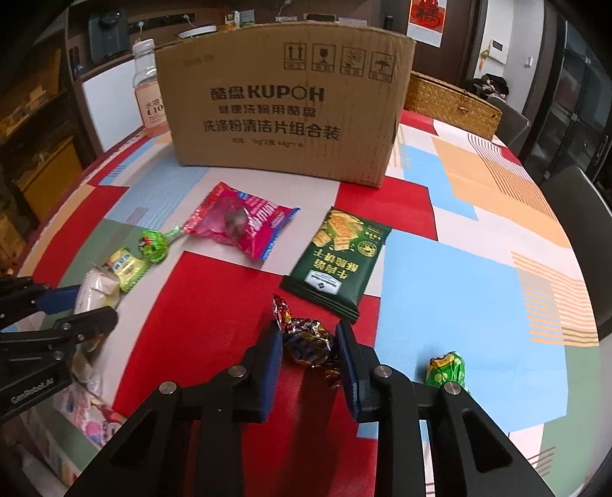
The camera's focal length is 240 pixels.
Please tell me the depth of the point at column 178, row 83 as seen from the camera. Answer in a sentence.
From where the picture was taken, the point at column 178, row 83 is about 14.6 cm away.

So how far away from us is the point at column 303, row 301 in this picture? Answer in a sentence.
The point at column 303, row 301 appears at a camera distance of 14.7 cm.

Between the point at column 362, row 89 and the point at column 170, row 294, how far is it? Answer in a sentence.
Between the point at column 170, row 294 and the point at column 362, row 89, the distance is 20.4 cm.

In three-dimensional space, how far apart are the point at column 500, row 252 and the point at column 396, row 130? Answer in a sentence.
The point at column 500, row 252 and the point at column 396, row 130 are 15.8 cm apart.

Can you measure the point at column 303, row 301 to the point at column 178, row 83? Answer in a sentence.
Taking depth into account, the point at column 303, row 301 and the point at column 178, row 83 are 22.5 cm apart.

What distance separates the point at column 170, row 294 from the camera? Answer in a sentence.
From the viewpoint of this photo, the point at column 170, row 294 is 14.5 cm away.

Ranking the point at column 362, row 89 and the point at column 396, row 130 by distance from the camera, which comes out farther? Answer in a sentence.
Of the point at column 362, row 89 and the point at column 396, row 130, the one with the larger depth is the point at column 396, row 130.

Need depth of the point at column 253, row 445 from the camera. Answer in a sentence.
Relative to the camera, the point at column 253, row 445 sits at a depth of 9.5 cm.

